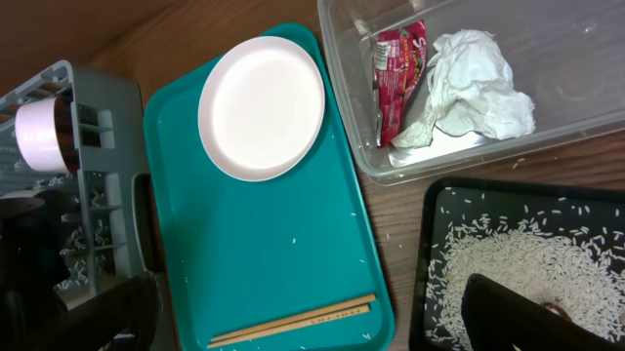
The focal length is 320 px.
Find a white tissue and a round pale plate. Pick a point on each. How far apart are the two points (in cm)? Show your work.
White tissue: at (474, 103), depth: about 29.7 cm
Round pale plate: at (264, 97), depth: about 42.0 cm
Gap across the image: about 21.8 cm
Depth gap = 42.0 - 29.7 = 12.3 cm
Straight-line distance = sqrt(gap across the image^2 + depth gap^2) = sqrt(21.8^2 + 12.3^2) = 25.0 cm
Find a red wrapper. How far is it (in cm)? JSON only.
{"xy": [400, 48], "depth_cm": 33.9}
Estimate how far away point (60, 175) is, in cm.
54.3
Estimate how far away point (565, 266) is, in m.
0.283
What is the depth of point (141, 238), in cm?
46.0
